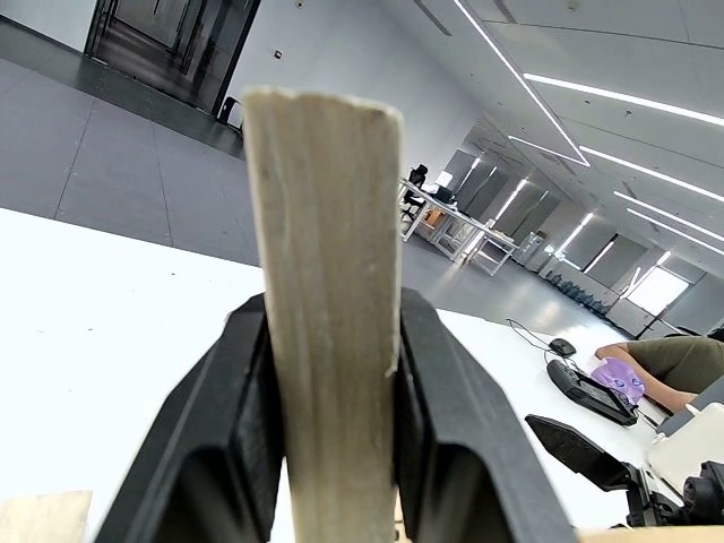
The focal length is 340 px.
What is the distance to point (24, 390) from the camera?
0.209 meters

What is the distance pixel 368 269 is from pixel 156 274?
380 mm

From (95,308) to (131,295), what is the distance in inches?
1.43

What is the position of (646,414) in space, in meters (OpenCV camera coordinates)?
(0.778, 0.347, 0.930)

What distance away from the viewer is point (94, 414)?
220mm

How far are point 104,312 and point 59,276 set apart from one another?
55mm

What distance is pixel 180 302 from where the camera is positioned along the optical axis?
1.150 ft

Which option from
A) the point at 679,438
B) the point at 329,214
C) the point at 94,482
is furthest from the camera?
the point at 679,438

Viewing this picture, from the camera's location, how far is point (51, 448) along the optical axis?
19.1 centimetres

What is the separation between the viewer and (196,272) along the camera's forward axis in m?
0.410

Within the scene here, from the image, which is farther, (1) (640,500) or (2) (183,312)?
(2) (183,312)

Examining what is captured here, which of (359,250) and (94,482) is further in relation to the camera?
(94,482)

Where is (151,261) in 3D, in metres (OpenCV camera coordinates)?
(-0.232, -0.028, 0.381)

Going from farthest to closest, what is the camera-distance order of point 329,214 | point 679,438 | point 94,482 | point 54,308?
point 679,438, point 54,308, point 94,482, point 329,214

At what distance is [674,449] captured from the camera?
2.153ft

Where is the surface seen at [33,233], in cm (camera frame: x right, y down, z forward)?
(-31.1, -5.1, 32.3)

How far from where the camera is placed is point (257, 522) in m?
0.061

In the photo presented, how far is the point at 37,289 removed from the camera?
276 mm

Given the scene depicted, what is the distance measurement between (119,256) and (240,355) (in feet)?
1.255

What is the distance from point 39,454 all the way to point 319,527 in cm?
20.2

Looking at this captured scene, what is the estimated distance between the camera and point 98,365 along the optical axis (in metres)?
0.249

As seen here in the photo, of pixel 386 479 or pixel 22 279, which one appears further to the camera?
pixel 22 279
